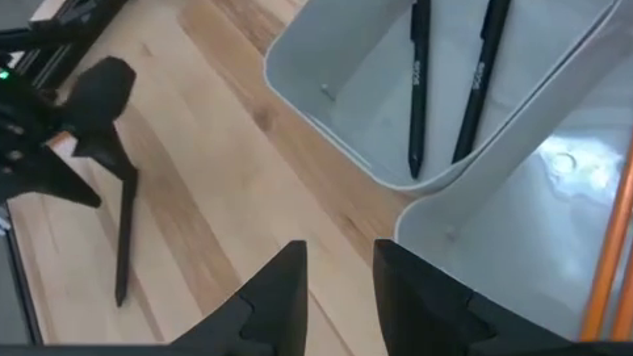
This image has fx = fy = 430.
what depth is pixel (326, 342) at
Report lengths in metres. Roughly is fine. 0.29m.
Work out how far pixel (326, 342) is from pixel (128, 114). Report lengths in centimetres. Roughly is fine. About 32cm apart.
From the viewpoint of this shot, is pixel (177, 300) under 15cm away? no
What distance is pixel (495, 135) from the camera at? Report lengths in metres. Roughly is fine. Somewhere near 0.22m.
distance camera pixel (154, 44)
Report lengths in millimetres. It's roughly 464mm from the lens.
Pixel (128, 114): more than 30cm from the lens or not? yes
